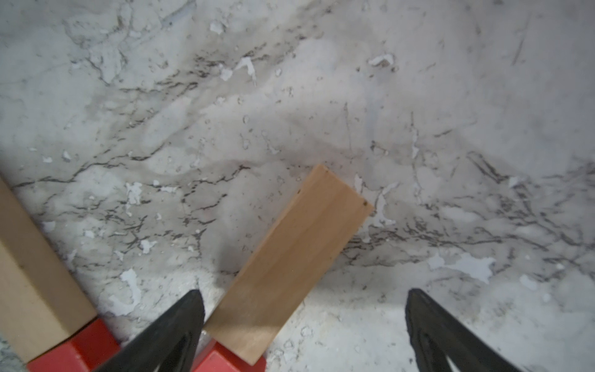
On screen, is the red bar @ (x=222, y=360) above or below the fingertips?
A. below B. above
A. below
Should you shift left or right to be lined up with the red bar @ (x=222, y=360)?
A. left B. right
A. left
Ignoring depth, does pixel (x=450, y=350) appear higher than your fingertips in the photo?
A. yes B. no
B. no
